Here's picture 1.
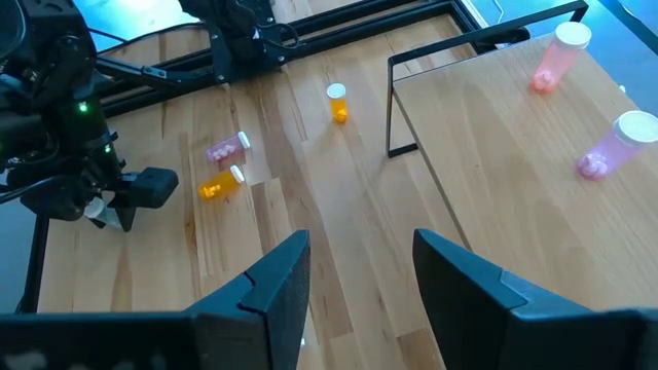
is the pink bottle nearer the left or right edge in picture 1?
right
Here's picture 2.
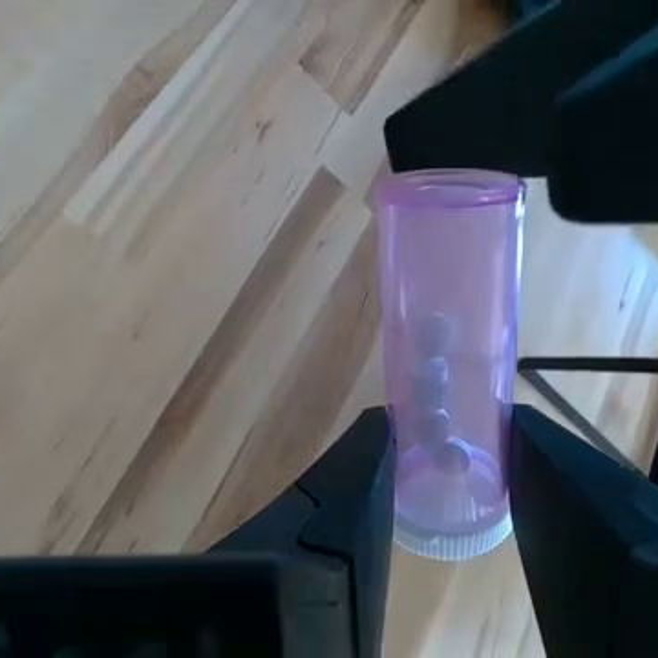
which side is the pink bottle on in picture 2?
right
